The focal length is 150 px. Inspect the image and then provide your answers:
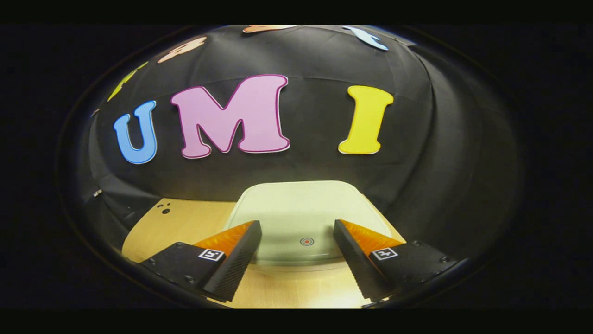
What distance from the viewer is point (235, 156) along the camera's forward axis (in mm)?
443

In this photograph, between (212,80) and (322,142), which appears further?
(322,142)

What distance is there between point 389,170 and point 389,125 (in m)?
0.25

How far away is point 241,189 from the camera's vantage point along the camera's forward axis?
547 mm

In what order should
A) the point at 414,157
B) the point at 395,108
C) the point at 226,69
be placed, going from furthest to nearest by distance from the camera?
the point at 414,157, the point at 395,108, the point at 226,69

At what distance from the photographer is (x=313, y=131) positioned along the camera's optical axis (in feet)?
1.41

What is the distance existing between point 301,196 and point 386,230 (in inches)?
6.05

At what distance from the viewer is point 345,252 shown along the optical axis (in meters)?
0.11

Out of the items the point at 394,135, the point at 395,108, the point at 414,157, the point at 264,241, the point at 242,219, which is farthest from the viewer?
the point at 414,157

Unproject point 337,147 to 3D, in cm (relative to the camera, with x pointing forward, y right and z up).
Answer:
(47.2, 13.6, 9.1)

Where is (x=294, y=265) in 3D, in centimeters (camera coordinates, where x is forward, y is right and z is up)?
(13.0, -0.2, -11.7)

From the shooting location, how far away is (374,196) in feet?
2.25

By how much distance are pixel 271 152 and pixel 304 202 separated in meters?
0.27

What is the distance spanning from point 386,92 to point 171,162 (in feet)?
2.73

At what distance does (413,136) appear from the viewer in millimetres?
472

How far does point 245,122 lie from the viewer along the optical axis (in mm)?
378

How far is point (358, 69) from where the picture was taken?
31.2 centimetres

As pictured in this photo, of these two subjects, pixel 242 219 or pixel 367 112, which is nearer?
pixel 242 219

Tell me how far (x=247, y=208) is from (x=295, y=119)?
12.01 inches

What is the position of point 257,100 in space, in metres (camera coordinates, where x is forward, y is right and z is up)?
(0.346, -0.105, 0.216)

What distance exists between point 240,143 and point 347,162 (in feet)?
1.24

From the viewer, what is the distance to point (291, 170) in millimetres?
509

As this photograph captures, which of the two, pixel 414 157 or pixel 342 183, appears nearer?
pixel 342 183
